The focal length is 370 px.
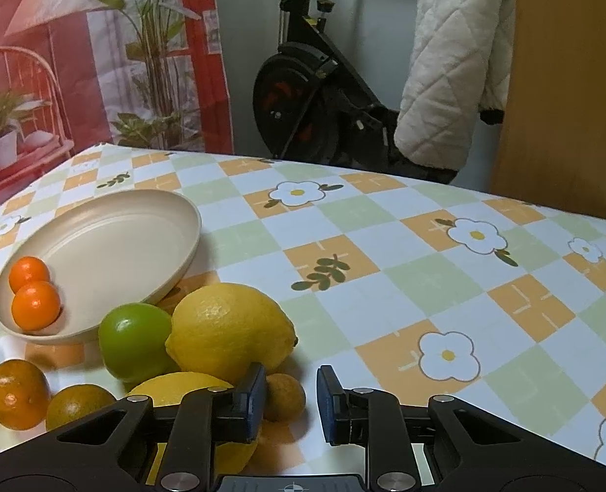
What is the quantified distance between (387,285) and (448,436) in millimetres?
189

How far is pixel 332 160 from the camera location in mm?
1256

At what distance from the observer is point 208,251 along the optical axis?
29.8cm

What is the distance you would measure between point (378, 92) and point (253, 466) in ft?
4.53

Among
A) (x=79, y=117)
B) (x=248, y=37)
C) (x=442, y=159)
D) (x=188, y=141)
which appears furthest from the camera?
(x=248, y=37)

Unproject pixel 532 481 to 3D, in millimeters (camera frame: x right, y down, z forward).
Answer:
(41, 40, 45)

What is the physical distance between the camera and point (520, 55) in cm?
39.1

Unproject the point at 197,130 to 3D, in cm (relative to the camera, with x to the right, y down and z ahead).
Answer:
(-32.5, -36.7, 108.2)

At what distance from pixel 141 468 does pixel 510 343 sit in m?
0.22

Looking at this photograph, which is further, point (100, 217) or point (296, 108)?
point (296, 108)

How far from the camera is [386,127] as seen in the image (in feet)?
3.01

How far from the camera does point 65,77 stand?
2.439ft

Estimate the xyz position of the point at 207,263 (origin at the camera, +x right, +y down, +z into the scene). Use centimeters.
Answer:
(-7.6, 1.3, 28.6)

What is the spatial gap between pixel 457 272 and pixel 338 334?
0.367ft

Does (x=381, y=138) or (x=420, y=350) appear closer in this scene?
(x=420, y=350)

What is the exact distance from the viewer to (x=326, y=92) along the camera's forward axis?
1105 mm

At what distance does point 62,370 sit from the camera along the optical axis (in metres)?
0.20

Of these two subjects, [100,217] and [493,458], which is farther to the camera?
[100,217]

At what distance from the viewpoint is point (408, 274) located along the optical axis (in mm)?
263

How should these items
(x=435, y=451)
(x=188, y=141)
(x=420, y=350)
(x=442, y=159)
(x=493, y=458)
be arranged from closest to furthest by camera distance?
(x=493, y=458) < (x=435, y=451) < (x=420, y=350) < (x=442, y=159) < (x=188, y=141)

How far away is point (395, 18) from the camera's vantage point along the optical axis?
3.564 feet

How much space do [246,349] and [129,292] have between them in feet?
0.45

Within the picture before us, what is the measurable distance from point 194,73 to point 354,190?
2.821 ft
